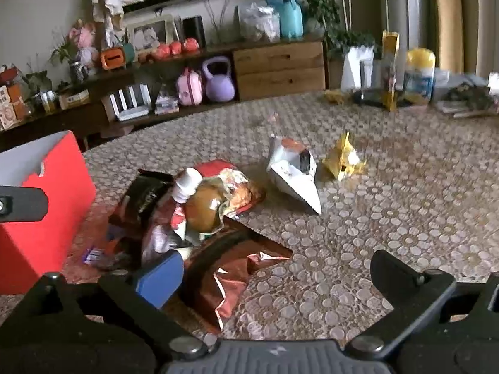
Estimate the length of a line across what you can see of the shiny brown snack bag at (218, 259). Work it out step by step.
True size ≈ 5.0 cm
Opposite edges: (202, 244), (246, 286)
Size in the image = √((246 - 202)² + (286 - 244)²) = 61 px
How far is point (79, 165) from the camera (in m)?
0.386
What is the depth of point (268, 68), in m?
1.654
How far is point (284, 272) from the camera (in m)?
0.273
